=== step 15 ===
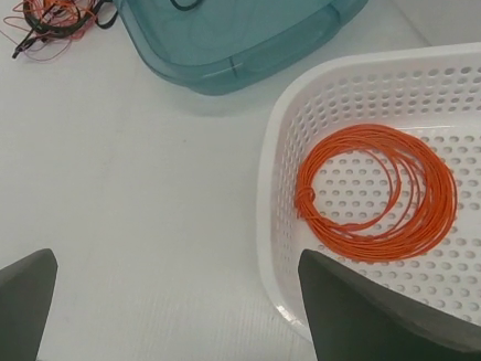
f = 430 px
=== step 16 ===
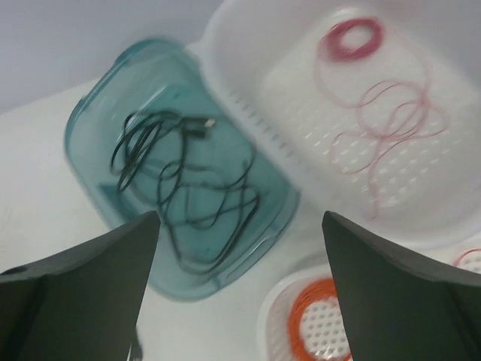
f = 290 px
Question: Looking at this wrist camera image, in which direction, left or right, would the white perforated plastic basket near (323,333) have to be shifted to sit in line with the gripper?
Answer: left

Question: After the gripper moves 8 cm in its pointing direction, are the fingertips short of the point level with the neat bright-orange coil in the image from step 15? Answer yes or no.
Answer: yes

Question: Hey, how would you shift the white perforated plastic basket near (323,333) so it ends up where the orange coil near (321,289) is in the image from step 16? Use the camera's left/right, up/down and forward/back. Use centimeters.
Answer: 0 left, 6 up and 1 forward

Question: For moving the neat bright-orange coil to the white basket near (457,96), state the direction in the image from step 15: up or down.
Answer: up

